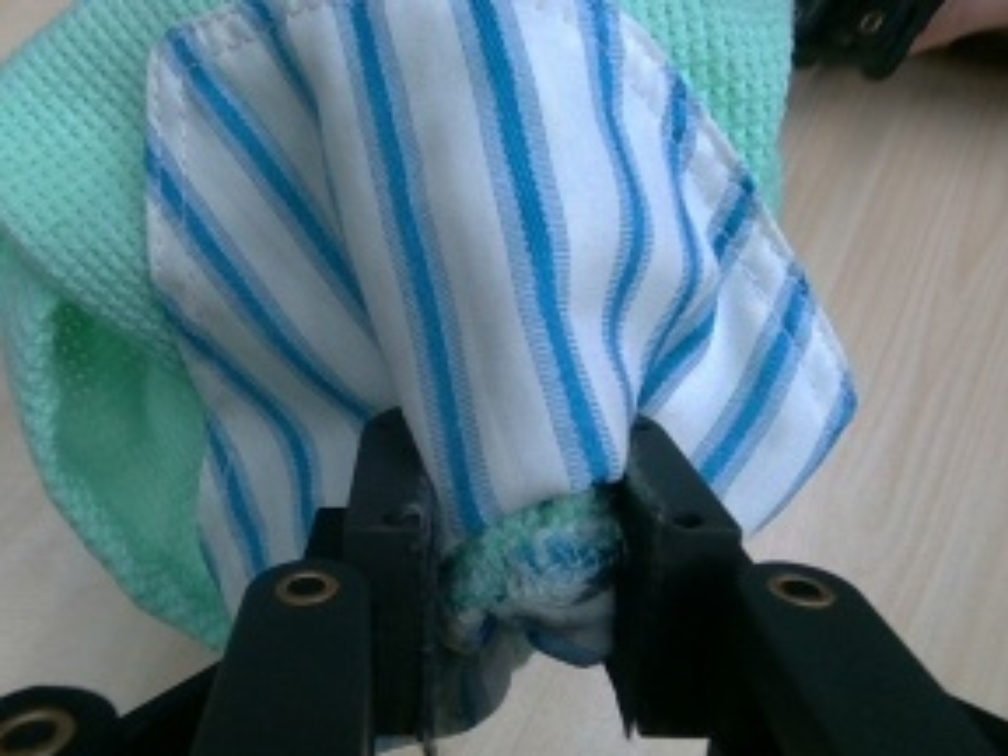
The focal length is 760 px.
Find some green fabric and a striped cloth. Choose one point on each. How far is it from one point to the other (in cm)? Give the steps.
Green fabric: pixel (40, 134), depth ≈ 9.8 cm
Striped cloth: pixel (463, 236), depth ≈ 8.4 cm
Difference across the image ≈ 5.7 cm
Depth difference = 9.8 - 8.4 = 1.4 cm
Straight-line distance = √(difference across the image² + depth difference²) = √(5.7² + 1.4²) = 5.9 cm
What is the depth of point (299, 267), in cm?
9.7
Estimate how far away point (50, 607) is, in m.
0.179
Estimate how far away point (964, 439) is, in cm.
23.5
